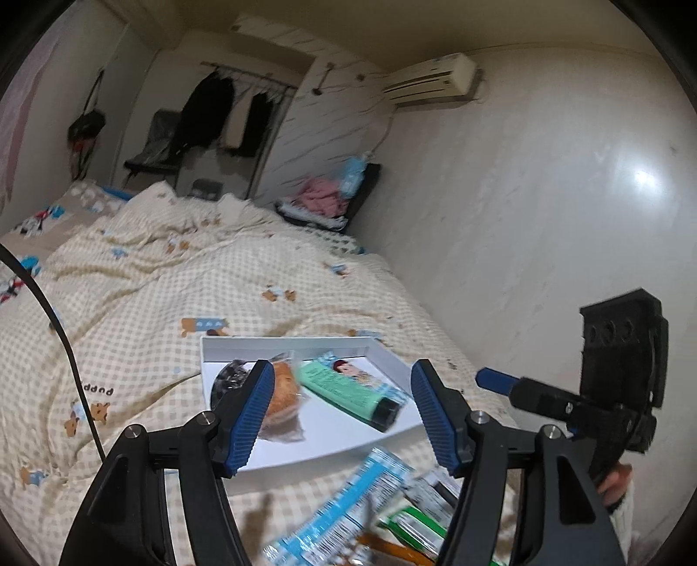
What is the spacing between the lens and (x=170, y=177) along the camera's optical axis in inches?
71.76

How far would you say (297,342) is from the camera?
0.361 metres

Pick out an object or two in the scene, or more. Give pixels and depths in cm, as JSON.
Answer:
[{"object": "wrapped bun", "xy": [285, 394], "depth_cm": 22.4}, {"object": "green tube", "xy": [349, 392], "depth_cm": 29.1}, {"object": "bed", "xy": [174, 305], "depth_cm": 36.5}, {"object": "cartoon-printed packet", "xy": [353, 371], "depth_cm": 35.3}, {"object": "white tray", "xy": [305, 344], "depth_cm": 36.8}]

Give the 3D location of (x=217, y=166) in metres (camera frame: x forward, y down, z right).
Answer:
(2.105, -1.227, -1.160)

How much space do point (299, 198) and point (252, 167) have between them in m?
0.993

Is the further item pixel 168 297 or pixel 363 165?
pixel 363 165

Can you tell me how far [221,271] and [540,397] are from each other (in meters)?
0.492

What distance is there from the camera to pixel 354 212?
172.1cm

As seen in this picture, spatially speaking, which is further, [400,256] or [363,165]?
[363,165]

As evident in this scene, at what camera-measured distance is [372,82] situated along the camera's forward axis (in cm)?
166.4

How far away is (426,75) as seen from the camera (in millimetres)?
1006

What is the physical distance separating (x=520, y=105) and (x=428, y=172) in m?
0.604

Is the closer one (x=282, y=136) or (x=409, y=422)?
(x=409, y=422)

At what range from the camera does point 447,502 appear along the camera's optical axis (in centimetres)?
16.8

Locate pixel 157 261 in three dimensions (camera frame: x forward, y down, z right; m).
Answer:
(0.492, -0.081, -0.408)

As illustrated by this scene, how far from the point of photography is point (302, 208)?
5.109ft

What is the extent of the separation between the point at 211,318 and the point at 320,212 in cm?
134.8

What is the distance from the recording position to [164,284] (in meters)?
0.410
